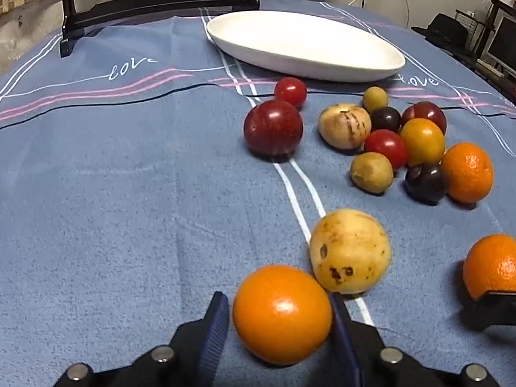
Question: How wide is the large dark-red fruit at <274, 128>, for grasping purposes?
Answer: 38 millimetres

Question: depth from camera for the bench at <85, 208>
Answer: 146 millimetres

Question: Compare the depth of the dark plum and the yellow speckled pear-like fruit at <350, 251>; which is closer to the camera?
Answer: The yellow speckled pear-like fruit

